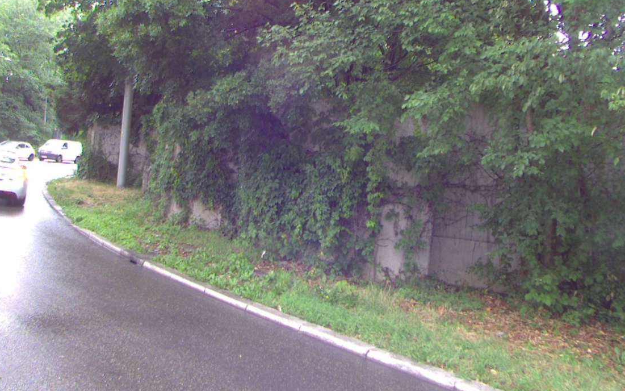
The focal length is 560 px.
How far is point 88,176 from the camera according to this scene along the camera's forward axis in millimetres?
24231

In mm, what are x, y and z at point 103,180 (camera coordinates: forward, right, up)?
(24277, -9255, 635)

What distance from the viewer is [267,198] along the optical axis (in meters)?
10.0

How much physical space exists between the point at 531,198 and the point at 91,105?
75.7ft

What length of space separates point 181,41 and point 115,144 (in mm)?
16263

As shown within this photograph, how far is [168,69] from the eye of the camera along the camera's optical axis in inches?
409

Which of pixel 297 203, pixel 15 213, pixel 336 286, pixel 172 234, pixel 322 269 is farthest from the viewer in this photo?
pixel 15 213

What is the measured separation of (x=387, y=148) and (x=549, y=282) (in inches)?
124

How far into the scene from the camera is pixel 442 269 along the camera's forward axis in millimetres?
10378

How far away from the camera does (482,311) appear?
26.5ft

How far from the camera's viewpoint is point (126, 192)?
20534mm

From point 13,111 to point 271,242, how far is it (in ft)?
203

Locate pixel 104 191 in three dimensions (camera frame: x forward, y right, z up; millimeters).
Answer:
(19752, -7516, 120)

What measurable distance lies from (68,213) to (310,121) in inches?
342

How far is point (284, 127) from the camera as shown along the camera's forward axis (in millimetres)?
10522

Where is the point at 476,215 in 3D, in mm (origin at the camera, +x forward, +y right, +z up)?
(10254, 2922, -337)

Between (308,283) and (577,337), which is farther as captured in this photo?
(308,283)

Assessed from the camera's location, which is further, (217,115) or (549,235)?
(217,115)

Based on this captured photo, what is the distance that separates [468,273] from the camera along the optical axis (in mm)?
10079

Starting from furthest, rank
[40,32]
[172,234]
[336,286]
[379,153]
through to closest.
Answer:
[40,32], [172,234], [336,286], [379,153]

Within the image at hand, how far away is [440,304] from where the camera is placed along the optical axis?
817cm

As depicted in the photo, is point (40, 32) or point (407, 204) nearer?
point (407, 204)

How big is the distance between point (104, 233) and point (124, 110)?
13352mm
